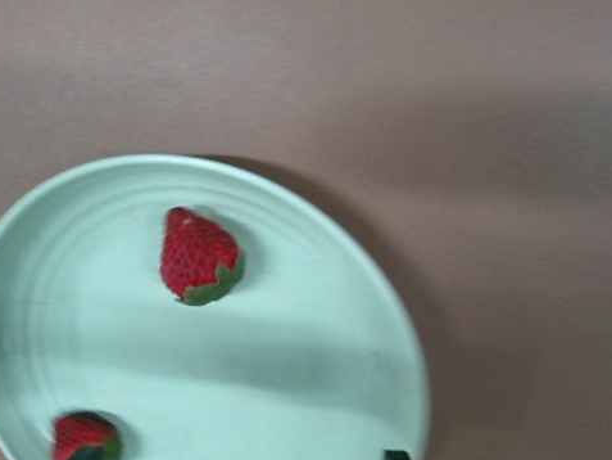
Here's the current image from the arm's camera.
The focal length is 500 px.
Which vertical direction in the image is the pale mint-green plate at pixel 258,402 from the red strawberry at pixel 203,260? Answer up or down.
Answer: Down
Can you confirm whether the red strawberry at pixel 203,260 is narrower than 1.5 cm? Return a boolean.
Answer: False
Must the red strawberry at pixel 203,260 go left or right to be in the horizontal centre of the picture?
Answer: Right
